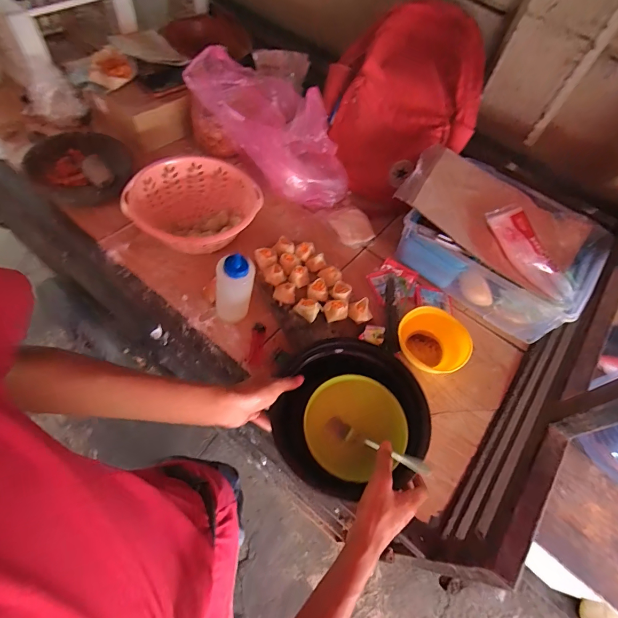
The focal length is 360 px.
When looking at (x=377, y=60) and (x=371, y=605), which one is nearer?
(x=377, y=60)

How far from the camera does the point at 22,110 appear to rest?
35.96 inches

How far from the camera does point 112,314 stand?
115.0cm

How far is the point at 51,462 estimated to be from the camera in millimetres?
215

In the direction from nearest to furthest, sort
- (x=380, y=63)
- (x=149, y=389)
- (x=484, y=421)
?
1. (x=149, y=389)
2. (x=484, y=421)
3. (x=380, y=63)

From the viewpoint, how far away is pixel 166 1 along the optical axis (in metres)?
1.043

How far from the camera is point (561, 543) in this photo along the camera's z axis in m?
0.796

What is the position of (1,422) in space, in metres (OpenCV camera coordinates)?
(-0.163, 0.060, 0.193)

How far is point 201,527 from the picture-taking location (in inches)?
16.08

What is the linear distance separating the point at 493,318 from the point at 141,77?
0.969 m

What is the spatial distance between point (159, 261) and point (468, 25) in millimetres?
870

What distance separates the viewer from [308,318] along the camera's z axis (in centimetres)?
69.3

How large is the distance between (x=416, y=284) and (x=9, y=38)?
1167 millimetres

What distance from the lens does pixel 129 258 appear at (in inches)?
28.75

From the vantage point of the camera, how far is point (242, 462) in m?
1.335

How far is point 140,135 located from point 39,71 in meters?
0.256

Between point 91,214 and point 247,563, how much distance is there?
1.168m

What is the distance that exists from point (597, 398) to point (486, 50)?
33.35 inches

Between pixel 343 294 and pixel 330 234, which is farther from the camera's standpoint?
pixel 330 234

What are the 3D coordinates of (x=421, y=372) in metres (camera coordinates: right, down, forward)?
(0.210, 0.119, 0.680)

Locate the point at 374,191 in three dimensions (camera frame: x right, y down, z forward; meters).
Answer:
(0.163, -0.292, 0.908)

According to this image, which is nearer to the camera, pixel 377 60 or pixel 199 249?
pixel 199 249

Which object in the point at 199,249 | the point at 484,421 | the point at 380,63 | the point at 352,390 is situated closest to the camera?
the point at 352,390
